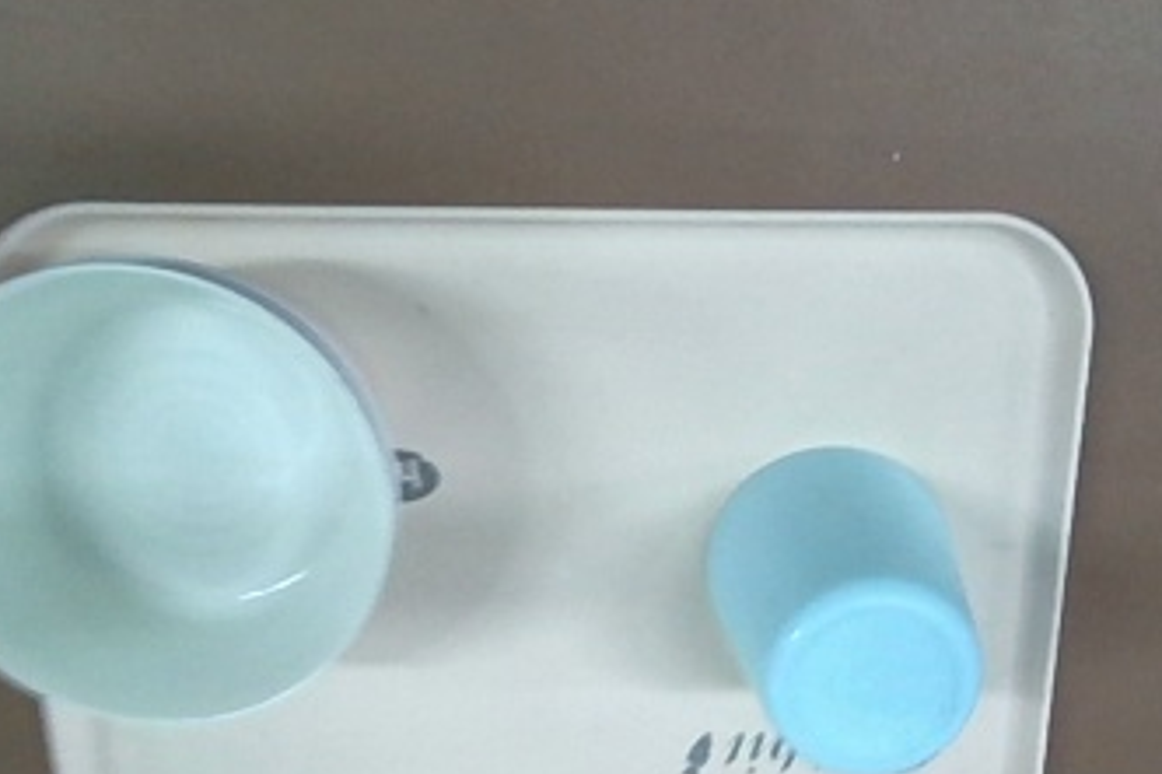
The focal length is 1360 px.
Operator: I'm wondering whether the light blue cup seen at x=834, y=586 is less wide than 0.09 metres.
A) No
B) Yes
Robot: B
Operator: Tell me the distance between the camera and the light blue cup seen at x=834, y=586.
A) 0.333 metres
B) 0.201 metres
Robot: A
